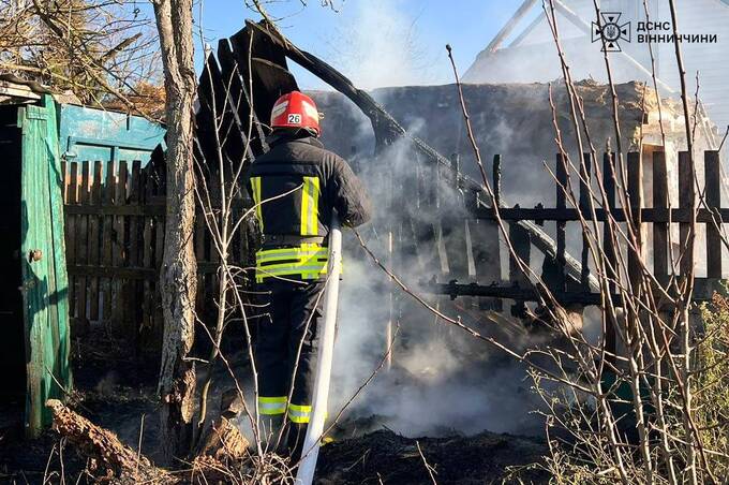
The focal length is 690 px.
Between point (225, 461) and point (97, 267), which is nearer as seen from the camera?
point (225, 461)

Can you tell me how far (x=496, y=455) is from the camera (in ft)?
12.3

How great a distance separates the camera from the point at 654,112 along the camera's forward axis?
9094mm

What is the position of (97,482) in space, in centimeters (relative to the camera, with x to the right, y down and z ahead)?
(-117, 105, 302)

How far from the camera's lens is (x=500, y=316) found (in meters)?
5.98

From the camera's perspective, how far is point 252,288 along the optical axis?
19.9ft

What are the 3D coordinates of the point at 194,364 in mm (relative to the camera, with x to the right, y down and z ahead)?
(-872, 625, 3541)

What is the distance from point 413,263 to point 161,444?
2.82 metres

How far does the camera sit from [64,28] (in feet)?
16.9

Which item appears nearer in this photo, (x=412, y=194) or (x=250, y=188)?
(x=250, y=188)

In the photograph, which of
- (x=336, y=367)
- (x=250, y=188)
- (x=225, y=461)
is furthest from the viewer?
(x=336, y=367)

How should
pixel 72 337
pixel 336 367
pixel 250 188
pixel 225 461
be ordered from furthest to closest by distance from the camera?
1. pixel 72 337
2. pixel 336 367
3. pixel 250 188
4. pixel 225 461

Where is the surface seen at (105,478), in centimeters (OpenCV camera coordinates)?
(-112, 102, 300)

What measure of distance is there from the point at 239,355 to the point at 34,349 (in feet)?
6.41

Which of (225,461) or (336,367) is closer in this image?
(225,461)

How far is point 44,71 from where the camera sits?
636 cm

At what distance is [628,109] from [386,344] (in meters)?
5.00

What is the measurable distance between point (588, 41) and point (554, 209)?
1462 centimetres

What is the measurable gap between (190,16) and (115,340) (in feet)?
13.1

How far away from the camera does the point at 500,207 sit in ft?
18.0

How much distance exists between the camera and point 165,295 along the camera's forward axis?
353 cm

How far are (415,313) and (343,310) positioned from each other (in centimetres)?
70

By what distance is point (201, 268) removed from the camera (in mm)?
6383
